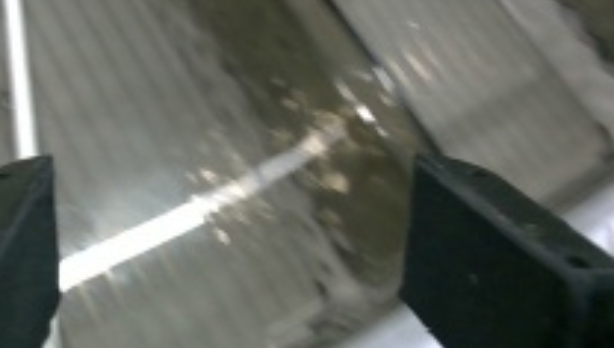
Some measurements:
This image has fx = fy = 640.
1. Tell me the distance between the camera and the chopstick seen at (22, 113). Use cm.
Somewhere near 22.0 cm.
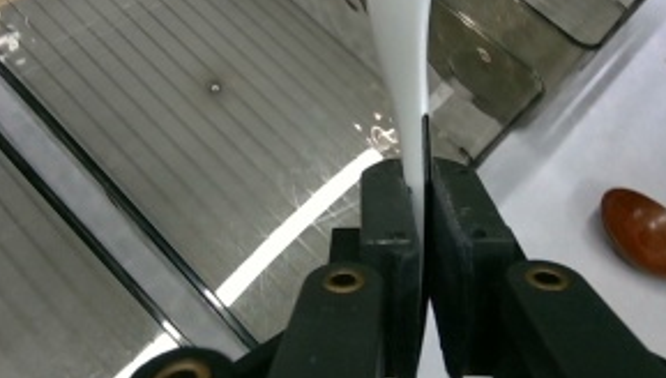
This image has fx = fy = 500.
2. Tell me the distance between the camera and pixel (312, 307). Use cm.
Somewhere near 6.7 cm.
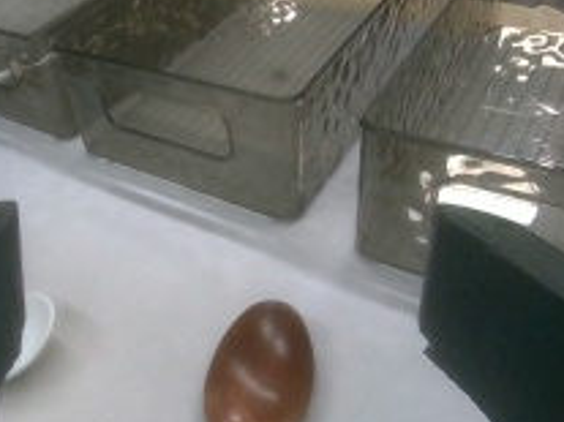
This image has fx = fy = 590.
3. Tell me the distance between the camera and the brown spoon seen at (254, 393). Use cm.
Somewhere near 22.7 cm.
